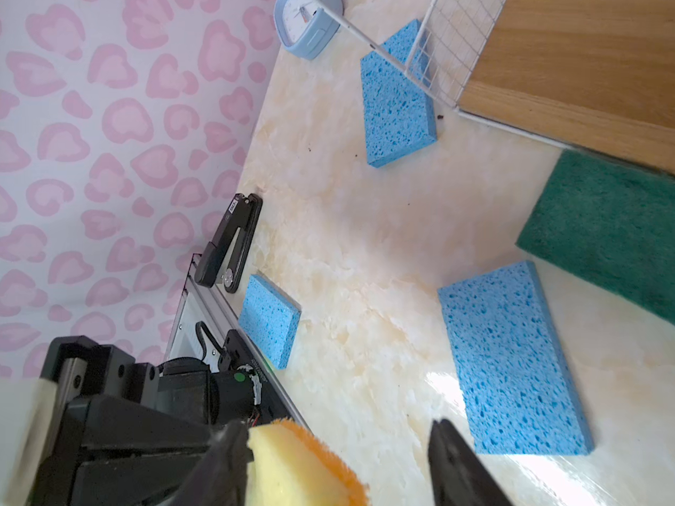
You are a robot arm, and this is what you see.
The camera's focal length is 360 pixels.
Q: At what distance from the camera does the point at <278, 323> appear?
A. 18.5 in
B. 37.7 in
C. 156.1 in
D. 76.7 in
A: A
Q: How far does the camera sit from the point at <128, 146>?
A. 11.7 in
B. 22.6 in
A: B
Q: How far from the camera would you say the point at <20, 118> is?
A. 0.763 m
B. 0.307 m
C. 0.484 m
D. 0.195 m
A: C
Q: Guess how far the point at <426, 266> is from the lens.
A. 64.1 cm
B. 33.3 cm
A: B
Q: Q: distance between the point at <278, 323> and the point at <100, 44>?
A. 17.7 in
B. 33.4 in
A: A
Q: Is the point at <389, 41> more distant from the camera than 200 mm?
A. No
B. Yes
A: B
